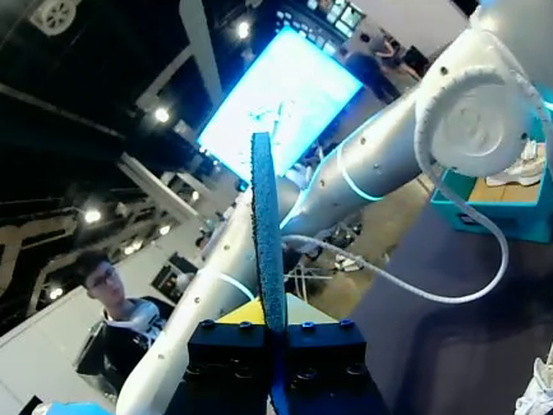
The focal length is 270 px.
Please tell me whether the surface at 75,322 or the surface at 333,5 is farther from the camera. surface at 333,5
Identify whichever of the surface at 203,45 and the surface at 55,183 lies farther from the camera. surface at 203,45
is the camera less than 4 meters away from the surface at 147,101 No.
Check if the surface at 415,339 is closer to camera than the surface at 267,63. Yes.
How far is the surface at 415,339 from the surface at 147,101 in m? 6.26
Could you work out the distance between the surface at 267,63 and the surface at 333,5 in m? 5.43
